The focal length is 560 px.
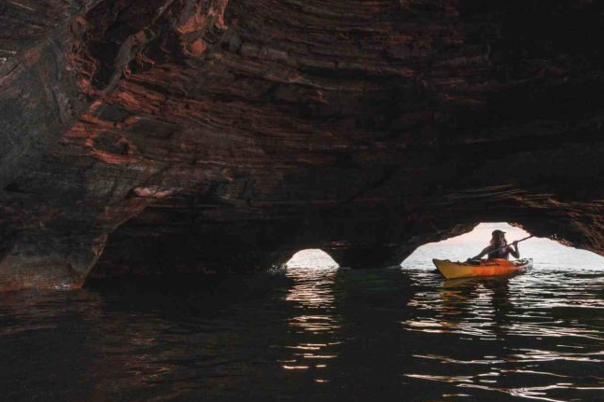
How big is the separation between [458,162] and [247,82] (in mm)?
6526

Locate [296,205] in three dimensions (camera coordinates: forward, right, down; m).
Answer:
(16.73, -0.19, 0.14)

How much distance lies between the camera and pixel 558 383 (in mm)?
4238

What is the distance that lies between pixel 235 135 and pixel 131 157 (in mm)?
2470

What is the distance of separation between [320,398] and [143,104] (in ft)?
28.8

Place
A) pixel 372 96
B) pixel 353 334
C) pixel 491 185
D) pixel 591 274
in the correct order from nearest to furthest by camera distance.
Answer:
1. pixel 353 334
2. pixel 372 96
3. pixel 491 185
4. pixel 591 274

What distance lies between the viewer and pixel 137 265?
19.8m

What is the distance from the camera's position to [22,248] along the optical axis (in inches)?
513

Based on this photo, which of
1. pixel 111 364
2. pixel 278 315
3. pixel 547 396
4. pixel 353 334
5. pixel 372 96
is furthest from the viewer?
pixel 372 96

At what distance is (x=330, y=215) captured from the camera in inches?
738

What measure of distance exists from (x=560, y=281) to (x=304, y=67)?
9.44 metres

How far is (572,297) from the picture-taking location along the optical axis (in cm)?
1114

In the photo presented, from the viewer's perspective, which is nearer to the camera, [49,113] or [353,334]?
[353,334]

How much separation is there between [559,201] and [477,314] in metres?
10.9

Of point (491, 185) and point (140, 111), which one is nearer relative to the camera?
point (140, 111)

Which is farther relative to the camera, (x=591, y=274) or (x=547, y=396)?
(x=591, y=274)

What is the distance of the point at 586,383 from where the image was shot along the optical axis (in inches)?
166

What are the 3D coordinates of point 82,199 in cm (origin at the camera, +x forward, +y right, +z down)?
(1248, -502, -4)

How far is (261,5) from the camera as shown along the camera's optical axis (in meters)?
10.7

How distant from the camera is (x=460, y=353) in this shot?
211 inches

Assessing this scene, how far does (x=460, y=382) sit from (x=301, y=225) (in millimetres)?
14783

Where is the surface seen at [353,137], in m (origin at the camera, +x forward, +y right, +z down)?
(14.06, 1.25, -1.57)

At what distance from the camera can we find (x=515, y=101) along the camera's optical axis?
13.1 meters
